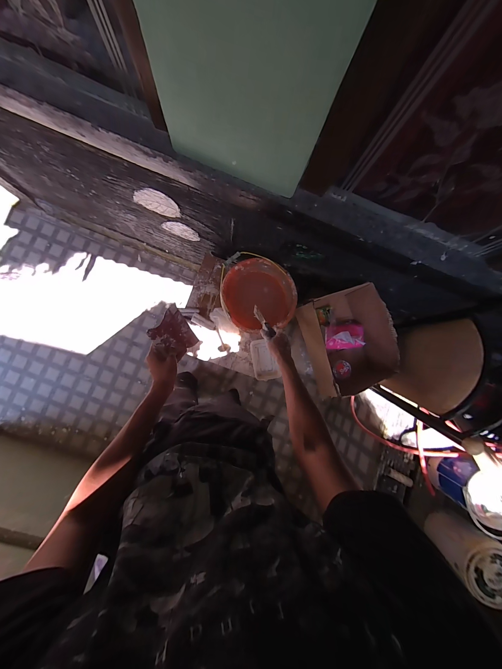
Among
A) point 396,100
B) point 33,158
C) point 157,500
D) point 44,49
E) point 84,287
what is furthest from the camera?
point 84,287

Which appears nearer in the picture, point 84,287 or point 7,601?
point 7,601

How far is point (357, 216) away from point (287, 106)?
1.000 feet

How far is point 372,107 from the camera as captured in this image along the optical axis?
383 mm

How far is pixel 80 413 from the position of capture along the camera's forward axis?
134.5 centimetres

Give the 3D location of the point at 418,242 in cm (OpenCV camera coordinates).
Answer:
(43.0, -23.7, 59.3)

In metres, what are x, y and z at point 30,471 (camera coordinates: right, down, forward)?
(-1.010, 0.627, 1.059)

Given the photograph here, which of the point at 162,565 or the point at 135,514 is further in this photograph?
the point at 135,514

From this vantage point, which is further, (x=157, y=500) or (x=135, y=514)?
(x=157, y=500)

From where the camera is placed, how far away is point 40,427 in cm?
131.1

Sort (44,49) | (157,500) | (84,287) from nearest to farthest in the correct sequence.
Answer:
(157,500) → (44,49) → (84,287)

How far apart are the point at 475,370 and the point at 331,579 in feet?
2.292

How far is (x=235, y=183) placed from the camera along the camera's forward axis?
1.904 feet

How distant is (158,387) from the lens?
1.660 feet

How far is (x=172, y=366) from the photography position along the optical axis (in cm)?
54.2

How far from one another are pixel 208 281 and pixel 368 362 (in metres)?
0.761

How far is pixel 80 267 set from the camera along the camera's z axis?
4.667 feet

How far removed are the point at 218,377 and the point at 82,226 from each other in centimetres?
122.3

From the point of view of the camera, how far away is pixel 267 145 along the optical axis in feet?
1.551

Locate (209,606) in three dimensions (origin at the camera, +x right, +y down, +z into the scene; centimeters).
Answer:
(-3.3, 21.9, 18.6)

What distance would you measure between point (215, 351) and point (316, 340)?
43.0cm

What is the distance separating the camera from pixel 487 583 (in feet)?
2.266

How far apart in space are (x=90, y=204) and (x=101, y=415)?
1133 millimetres
